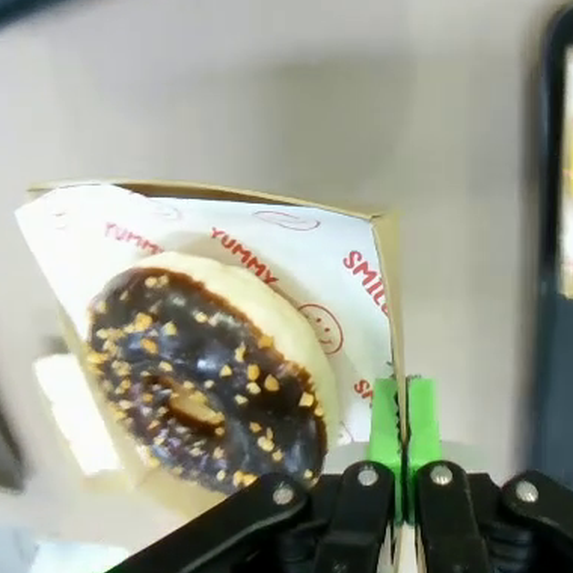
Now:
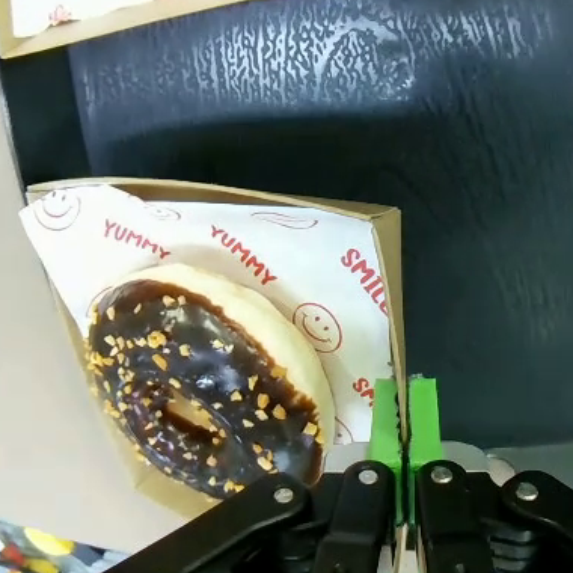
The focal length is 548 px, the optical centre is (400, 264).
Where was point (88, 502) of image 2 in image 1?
hidden
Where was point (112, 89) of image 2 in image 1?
out of view
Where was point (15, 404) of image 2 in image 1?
hidden
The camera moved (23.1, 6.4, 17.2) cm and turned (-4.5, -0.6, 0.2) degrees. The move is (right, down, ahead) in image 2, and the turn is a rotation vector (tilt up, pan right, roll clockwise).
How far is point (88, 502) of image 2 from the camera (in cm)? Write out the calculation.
Same point in image 1: hidden, so can't triangulate
Estimated depth ≈ 29.2 cm
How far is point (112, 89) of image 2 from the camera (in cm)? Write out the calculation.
Same point in image 1: out of view, so can't triangulate
Estimated depth ≈ 17.6 cm
